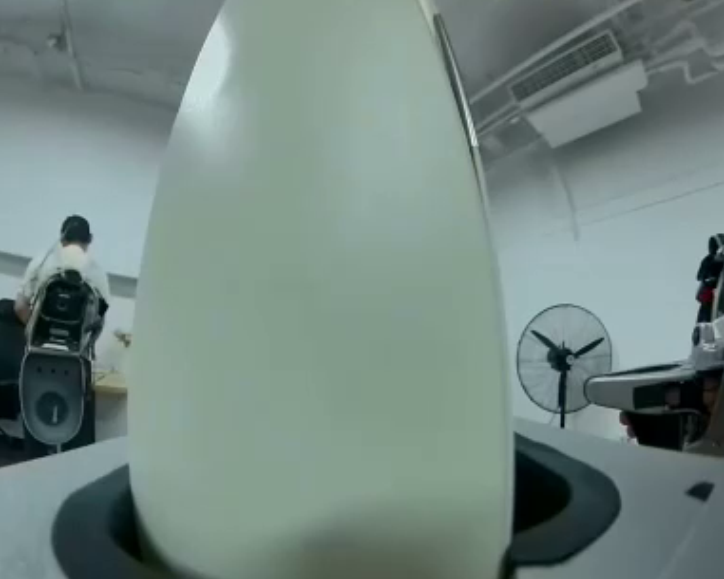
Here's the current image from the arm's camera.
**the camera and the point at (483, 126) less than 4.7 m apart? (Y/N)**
Y

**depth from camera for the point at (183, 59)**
1.69 m

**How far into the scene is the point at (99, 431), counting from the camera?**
1.51 m

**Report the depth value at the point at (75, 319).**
1.00 m

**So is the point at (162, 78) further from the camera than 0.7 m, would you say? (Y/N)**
Y

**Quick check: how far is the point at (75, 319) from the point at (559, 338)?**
2.94 m

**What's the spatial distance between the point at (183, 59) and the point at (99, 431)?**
3.02 m

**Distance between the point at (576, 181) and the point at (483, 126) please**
0.97 m

